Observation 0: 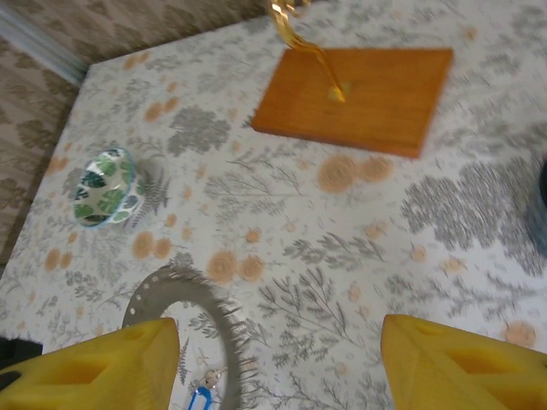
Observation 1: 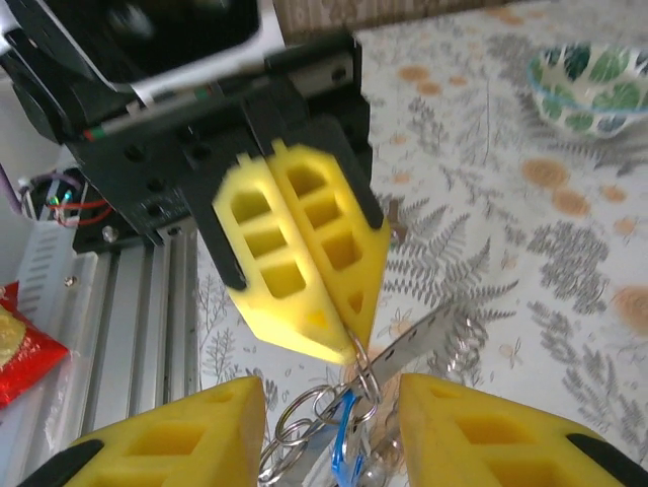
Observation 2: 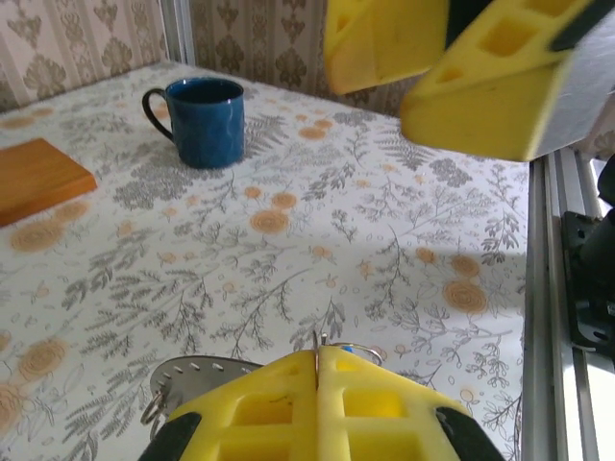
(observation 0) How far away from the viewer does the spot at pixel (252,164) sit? It's 429 millimeters away.
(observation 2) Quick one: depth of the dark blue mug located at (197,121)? I'd say 410 millimeters.
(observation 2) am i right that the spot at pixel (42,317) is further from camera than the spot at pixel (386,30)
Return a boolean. true
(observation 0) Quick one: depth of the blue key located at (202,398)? About 351 millimeters.
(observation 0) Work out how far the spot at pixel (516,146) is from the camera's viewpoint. Estimated at 294 millimeters.
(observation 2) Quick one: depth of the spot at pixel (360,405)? It's 73 millimeters away.
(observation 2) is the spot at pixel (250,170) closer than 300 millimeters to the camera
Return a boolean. false
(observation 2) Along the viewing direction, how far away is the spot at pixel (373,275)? About 346 millimeters from the camera.
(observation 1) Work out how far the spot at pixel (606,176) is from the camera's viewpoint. I'd say 351 millimeters.
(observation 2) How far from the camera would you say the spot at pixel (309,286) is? About 330 millimeters.
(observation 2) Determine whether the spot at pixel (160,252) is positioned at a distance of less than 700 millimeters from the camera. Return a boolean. true
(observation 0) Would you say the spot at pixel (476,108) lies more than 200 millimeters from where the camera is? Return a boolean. true
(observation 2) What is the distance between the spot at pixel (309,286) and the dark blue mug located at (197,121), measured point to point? Approximately 225 millimeters.
